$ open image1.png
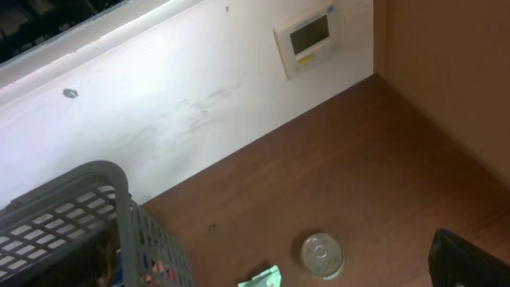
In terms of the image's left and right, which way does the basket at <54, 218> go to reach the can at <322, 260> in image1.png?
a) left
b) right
b

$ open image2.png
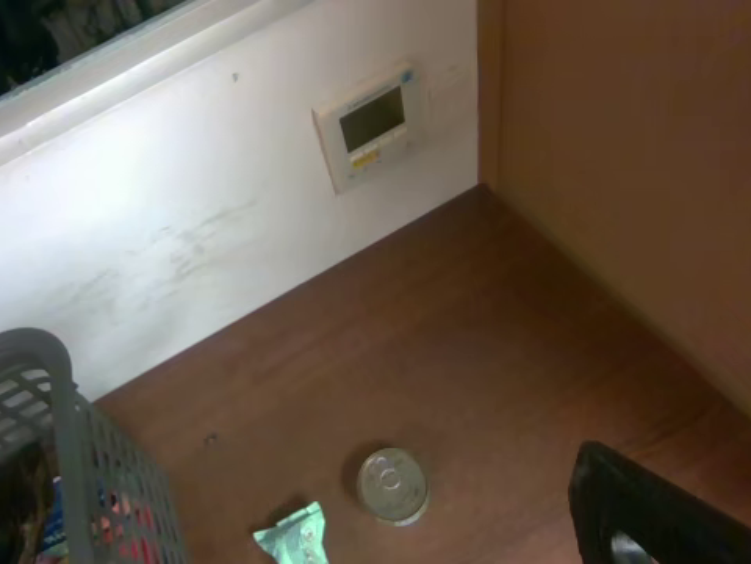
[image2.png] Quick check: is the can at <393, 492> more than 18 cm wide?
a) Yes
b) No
b

